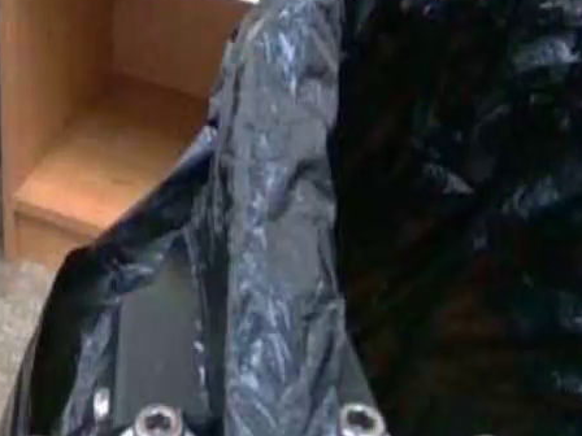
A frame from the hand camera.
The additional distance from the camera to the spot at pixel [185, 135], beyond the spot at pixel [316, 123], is 70 cm.
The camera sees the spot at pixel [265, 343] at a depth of 10 cm.
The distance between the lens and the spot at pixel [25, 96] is 64 cm.
